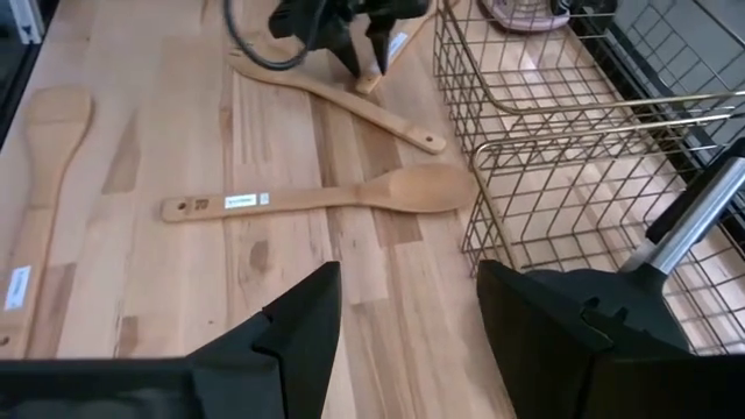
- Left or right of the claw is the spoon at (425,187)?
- I'd say right.
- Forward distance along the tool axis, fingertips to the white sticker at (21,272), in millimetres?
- 179 mm.
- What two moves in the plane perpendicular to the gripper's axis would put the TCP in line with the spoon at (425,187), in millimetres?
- To line the gripper up with the spoon at (425,187) in its own frame, it should move 37 mm to the right and 62 mm down.
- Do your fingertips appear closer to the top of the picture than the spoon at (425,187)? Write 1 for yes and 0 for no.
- 0.
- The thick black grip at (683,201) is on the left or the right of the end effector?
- The answer is right.
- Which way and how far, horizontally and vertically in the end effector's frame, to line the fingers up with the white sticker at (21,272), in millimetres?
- To center the white sticker at (21,272) on the tool axis, the gripper moves 312 mm to the left and 104 mm down.
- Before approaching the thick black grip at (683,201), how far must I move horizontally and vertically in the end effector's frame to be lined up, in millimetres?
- It's 246 mm to the right and 49 mm down in the gripper's frame.
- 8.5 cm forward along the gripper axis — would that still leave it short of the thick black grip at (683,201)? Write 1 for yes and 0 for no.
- 1
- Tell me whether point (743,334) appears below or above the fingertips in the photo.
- Point (743,334) appears below the fingertips in the photo.
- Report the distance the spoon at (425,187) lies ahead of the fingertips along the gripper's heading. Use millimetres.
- Around 283 mm forward.
